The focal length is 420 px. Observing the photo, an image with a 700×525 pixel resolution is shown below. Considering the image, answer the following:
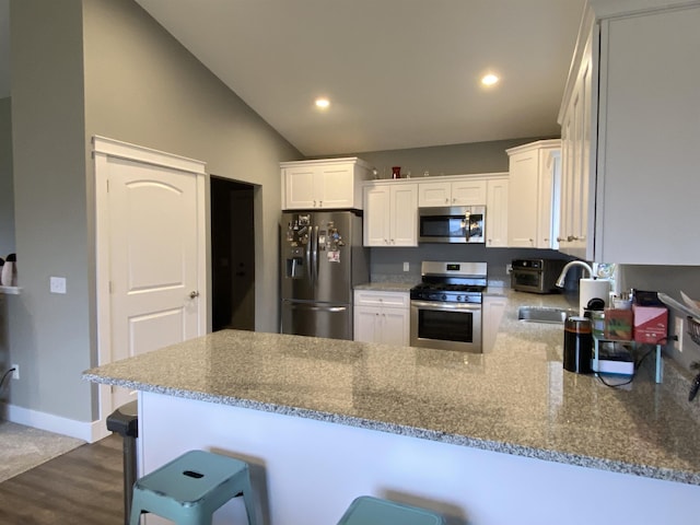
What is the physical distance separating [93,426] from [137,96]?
2403 millimetres

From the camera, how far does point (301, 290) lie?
15.4 ft

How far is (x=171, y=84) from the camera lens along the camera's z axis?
11.3 ft

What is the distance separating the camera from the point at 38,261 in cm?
307

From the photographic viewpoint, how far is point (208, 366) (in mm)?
1612

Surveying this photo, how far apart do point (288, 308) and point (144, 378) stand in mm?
3285

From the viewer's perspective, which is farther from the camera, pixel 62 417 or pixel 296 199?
pixel 296 199

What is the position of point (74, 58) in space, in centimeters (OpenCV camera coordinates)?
(-183, -136, 279)

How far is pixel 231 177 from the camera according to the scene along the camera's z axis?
4145 mm

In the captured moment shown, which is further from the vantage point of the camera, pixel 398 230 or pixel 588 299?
pixel 398 230

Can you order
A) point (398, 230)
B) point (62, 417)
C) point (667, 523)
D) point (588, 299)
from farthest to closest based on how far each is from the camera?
point (398, 230) → point (62, 417) → point (588, 299) → point (667, 523)

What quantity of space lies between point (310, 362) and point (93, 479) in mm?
1822

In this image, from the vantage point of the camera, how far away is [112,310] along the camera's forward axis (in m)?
3.03

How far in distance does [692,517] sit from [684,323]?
0.65 meters

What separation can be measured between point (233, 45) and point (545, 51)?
246 centimetres

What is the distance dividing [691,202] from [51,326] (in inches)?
146

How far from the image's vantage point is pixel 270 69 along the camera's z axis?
147 inches

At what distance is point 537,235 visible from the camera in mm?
3928

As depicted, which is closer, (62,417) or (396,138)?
(62,417)

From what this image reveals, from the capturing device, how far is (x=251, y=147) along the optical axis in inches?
173

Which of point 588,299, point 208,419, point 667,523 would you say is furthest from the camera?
point 588,299

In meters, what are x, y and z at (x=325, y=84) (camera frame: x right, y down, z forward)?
(-0.23, -1.64, 3.86)

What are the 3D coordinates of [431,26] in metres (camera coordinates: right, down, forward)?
(0.59, -1.71, 3.03)
